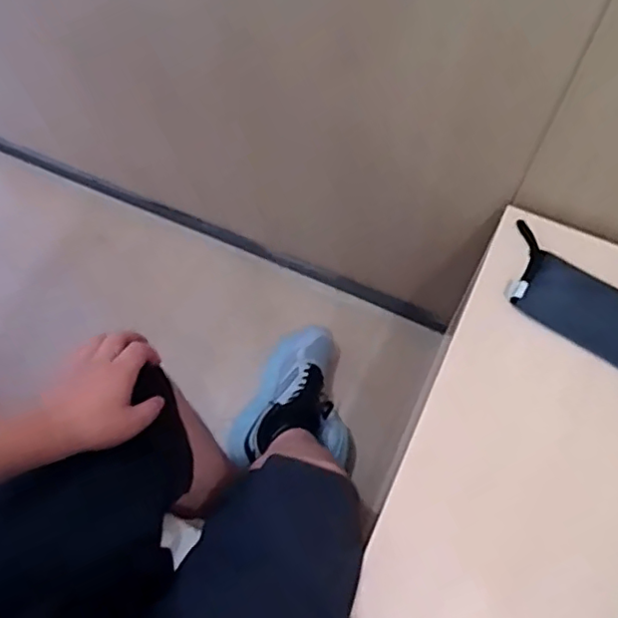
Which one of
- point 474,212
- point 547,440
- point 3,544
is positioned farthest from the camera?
point 474,212

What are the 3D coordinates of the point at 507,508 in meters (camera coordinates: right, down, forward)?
(0.199, 0.200, 0.606)

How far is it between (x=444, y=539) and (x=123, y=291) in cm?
83.3

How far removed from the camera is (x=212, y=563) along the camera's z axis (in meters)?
0.598

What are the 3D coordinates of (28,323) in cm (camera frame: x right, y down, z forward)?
(-53.9, 2.8, 118.4)

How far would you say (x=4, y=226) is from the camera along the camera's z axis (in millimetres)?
1215

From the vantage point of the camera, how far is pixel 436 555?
23.56 inches

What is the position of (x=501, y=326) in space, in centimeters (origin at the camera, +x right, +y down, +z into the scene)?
(21.3, 1.9, 66.9)

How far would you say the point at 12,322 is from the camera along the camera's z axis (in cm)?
117.8

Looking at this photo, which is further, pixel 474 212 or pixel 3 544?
pixel 474 212

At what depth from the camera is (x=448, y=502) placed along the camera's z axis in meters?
0.612

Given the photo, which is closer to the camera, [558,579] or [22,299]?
[558,579]

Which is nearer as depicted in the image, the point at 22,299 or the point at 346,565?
the point at 346,565

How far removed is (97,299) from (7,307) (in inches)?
6.43

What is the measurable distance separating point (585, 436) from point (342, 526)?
265 mm

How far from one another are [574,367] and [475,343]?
105 mm

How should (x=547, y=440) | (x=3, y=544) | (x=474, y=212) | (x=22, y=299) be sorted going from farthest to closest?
(x=22, y=299) > (x=474, y=212) > (x=547, y=440) > (x=3, y=544)

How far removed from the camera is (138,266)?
1.205m

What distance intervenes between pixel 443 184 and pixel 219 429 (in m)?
0.608

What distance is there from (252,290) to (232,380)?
0.621ft

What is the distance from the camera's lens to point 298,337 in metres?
1.114

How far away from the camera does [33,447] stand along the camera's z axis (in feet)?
1.764

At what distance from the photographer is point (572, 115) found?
1.919 feet
